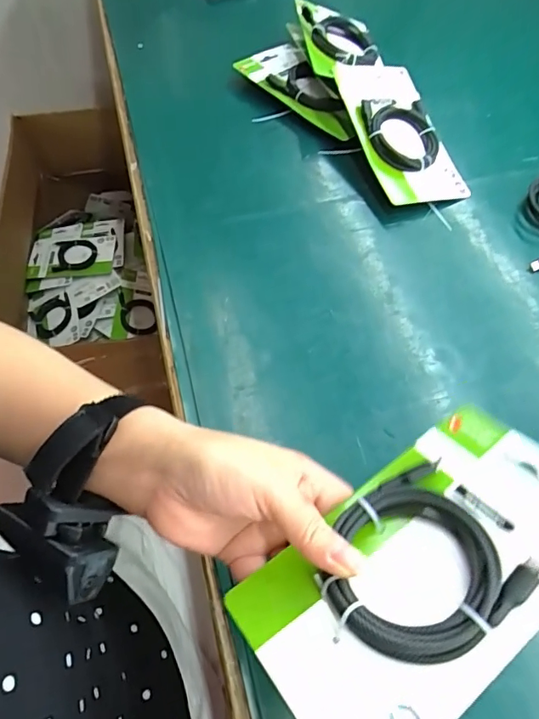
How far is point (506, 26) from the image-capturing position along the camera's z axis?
3.510 ft

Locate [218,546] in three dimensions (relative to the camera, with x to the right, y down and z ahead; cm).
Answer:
(-2.7, 10.0, 25.9)

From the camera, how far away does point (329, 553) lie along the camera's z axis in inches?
8.87

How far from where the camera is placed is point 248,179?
19.78 inches

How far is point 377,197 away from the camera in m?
0.50

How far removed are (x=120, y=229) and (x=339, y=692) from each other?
103.1cm

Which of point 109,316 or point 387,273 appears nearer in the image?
point 387,273

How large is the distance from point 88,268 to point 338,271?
691 millimetres

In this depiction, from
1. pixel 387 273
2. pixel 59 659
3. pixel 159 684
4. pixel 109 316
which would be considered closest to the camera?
pixel 59 659

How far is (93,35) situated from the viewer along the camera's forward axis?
41.23 inches

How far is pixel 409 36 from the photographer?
1.17 m

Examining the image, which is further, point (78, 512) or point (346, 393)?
point (346, 393)

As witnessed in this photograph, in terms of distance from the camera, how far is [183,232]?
1.516 ft

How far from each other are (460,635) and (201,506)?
0.13 m

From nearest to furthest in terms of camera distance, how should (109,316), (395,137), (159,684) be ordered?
(159,684) < (395,137) < (109,316)

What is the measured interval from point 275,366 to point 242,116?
344mm

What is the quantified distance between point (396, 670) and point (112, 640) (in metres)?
0.22

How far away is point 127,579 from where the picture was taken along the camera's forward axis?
415 millimetres

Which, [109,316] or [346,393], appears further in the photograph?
[109,316]

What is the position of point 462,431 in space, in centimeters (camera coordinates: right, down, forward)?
(11.4, 4.2, 28.5)

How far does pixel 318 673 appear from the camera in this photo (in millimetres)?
207

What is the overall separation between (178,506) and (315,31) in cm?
56.4

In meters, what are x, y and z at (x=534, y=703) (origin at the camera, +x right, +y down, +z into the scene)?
(0.161, 0.209, 0.293)
